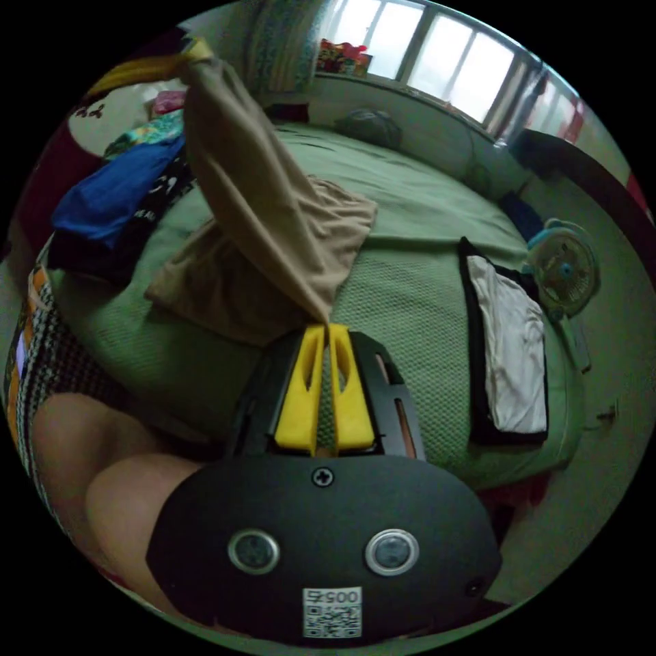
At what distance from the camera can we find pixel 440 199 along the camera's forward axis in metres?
0.539

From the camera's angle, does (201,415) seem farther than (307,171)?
No

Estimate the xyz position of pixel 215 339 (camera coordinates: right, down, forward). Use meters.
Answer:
(-0.133, 0.009, 0.199)

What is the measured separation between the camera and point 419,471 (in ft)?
0.148

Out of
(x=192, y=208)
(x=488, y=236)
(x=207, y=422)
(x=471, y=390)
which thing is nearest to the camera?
(x=207, y=422)

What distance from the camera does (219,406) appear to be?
0.570 feet

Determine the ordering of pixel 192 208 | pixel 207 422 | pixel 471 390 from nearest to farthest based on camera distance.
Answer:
pixel 207 422
pixel 471 390
pixel 192 208

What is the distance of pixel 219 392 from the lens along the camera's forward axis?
0.179 m

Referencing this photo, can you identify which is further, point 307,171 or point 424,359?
point 307,171

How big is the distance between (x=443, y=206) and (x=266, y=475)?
74.0 cm

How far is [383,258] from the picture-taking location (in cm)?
29.9

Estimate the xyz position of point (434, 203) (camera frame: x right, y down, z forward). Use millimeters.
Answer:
(331, -409, 473)

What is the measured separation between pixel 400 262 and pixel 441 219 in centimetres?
29.0

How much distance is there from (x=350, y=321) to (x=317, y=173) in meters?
0.442

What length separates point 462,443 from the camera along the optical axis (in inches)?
7.60

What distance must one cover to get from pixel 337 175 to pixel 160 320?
20.78 inches

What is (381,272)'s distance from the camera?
0.940 ft

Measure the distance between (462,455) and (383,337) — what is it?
20.1cm

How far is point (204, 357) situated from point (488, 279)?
18.58 inches

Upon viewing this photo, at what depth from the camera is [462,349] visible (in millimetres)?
251

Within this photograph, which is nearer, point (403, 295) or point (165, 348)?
point (165, 348)

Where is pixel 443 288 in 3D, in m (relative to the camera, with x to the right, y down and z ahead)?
(0.197, -0.077, 0.294)

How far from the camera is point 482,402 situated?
206 millimetres
